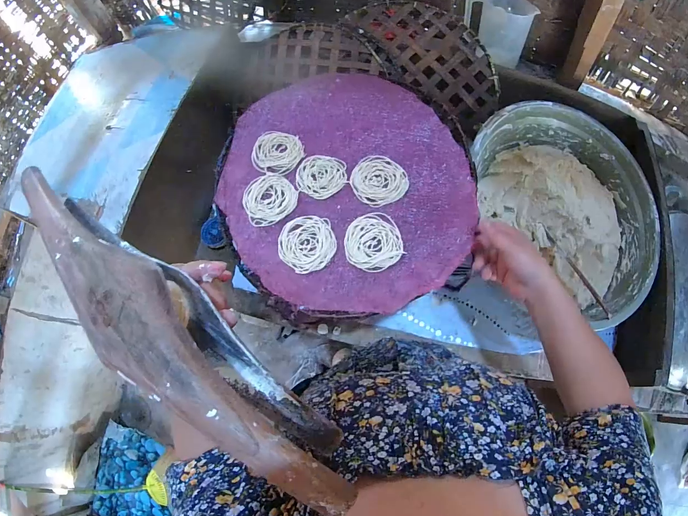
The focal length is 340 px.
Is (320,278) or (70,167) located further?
(70,167)

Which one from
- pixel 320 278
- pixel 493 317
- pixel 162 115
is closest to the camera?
pixel 320 278

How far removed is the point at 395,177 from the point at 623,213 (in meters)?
0.516

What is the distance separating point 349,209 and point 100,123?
1.863 ft

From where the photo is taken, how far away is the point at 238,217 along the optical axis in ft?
1.531

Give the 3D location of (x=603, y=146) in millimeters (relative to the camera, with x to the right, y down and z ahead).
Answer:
(540, -220, 521)

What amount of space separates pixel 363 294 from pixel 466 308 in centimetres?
28.5

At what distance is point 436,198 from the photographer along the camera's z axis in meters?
0.444

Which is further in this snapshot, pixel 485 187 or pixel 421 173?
pixel 485 187

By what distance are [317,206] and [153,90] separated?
1.433 feet

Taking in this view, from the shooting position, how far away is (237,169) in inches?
19.27

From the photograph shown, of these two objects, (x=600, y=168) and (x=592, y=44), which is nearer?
(x=592, y=44)

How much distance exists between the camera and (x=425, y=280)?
0.405 m

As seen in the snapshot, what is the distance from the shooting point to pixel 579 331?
31.3cm

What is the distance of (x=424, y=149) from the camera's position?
1.524 feet

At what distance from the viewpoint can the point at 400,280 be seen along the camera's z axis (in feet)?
1.346

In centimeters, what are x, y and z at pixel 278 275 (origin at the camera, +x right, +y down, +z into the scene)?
(-8.5, 2.3, 43.4)

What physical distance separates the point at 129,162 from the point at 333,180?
0.364 meters

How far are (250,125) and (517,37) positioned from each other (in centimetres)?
56.4

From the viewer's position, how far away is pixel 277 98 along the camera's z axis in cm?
51.1

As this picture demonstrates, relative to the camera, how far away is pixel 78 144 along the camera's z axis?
537mm

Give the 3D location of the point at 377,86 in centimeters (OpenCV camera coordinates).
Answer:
(5.6, -27.5, 49.7)

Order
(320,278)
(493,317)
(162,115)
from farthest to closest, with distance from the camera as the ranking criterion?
(493,317) > (162,115) > (320,278)
